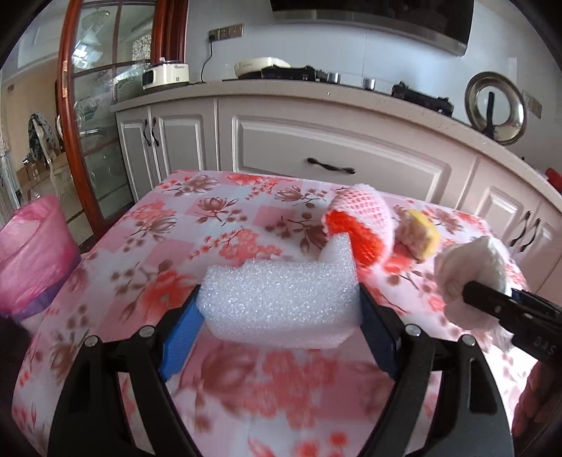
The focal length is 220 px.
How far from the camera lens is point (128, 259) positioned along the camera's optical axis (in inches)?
9.06

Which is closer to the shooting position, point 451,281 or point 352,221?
point 451,281

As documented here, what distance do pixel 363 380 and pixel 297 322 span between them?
0.110 m

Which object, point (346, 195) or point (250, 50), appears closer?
point (346, 195)

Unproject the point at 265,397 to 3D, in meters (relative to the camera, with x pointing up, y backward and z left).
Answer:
(-0.127, -0.131, 0.011)

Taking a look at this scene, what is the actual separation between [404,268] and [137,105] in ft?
3.492

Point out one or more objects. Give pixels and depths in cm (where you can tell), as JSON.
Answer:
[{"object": "worktop", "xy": [116, 281], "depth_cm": 20.1}, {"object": "pink liner bag", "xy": [32, 253]}]

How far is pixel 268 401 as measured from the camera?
0.420 feet

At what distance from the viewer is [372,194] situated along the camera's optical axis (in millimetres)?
263

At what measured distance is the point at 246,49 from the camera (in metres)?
0.873

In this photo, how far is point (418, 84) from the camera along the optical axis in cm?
66.2

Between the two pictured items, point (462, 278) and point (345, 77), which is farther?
point (345, 77)

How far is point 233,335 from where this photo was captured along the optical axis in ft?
0.343

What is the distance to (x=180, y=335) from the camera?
76 mm

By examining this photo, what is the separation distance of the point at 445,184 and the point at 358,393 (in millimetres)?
511

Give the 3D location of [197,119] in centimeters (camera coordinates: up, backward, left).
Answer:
(37.4, -61.7, 27.6)

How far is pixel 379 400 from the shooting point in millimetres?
124

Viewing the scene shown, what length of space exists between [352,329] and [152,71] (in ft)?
4.253
